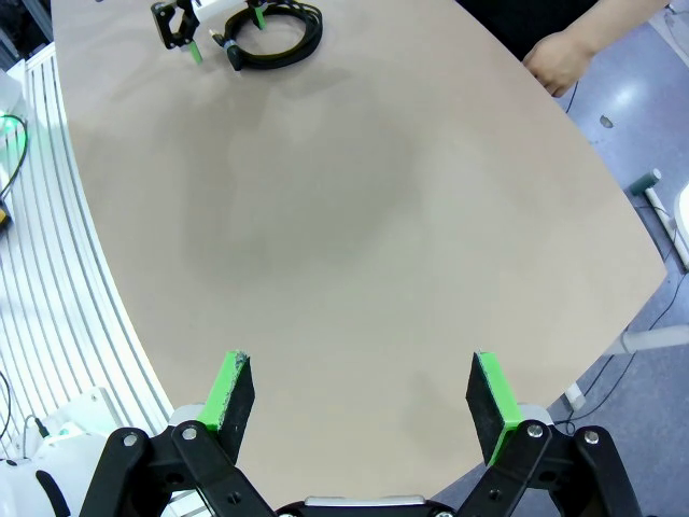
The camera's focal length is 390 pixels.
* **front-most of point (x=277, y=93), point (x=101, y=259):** point (x=277, y=93)
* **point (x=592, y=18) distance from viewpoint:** 40.9 cm
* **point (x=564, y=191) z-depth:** 42.2 cm
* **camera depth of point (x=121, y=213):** 38.9 cm
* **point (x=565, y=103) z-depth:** 155.0 cm
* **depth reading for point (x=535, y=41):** 52.2 cm
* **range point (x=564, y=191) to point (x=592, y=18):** 28.9 cm
